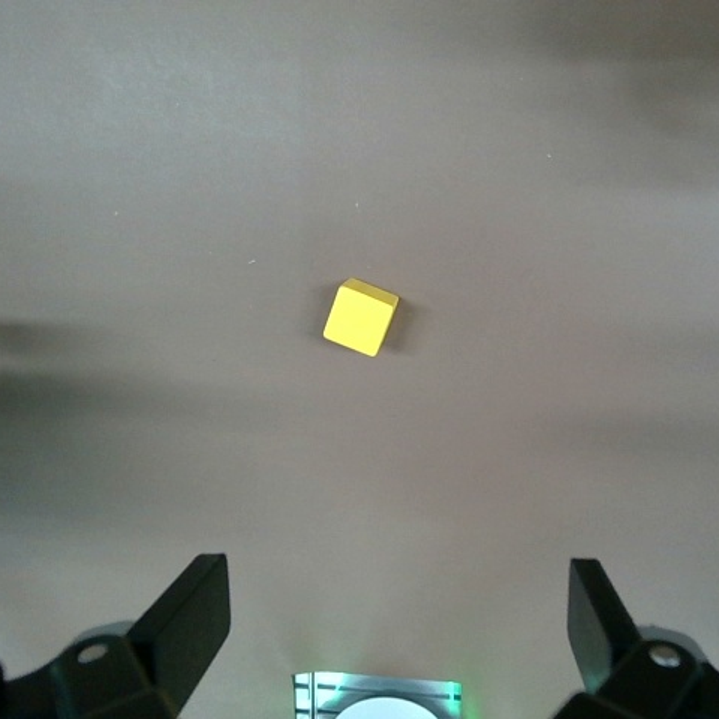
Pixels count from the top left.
The physical width of the block comes out to 5.4 centimeters.
Relative to the camera, the block sits at a depth of 50.3 centimeters.
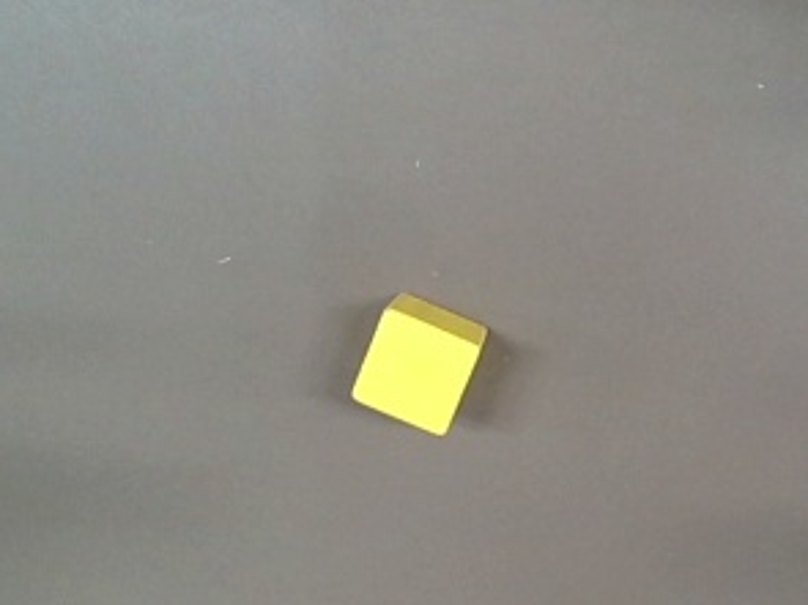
Relative to the camera, the block sits at a depth of 51.1 centimeters.
